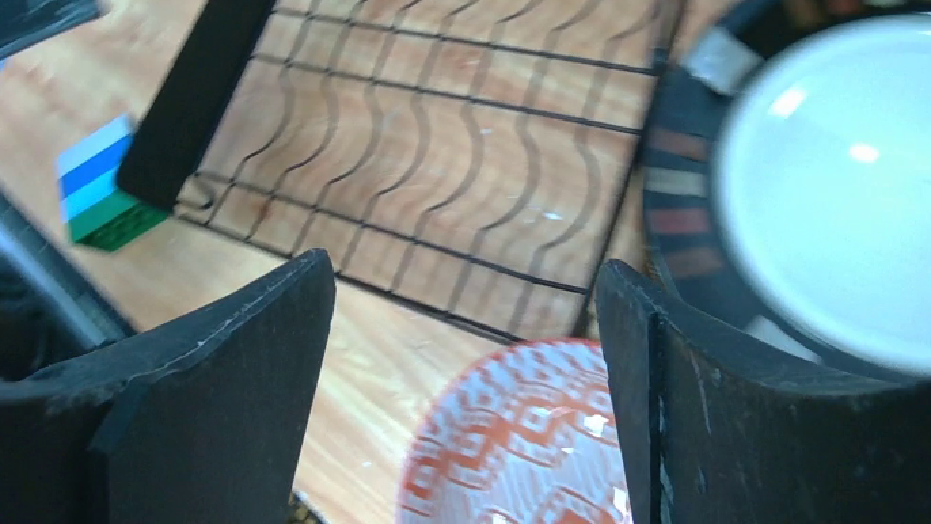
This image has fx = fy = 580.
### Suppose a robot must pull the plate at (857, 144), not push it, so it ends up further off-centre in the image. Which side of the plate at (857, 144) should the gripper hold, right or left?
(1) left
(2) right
(2)

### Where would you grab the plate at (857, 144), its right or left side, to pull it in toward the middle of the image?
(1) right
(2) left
(2)

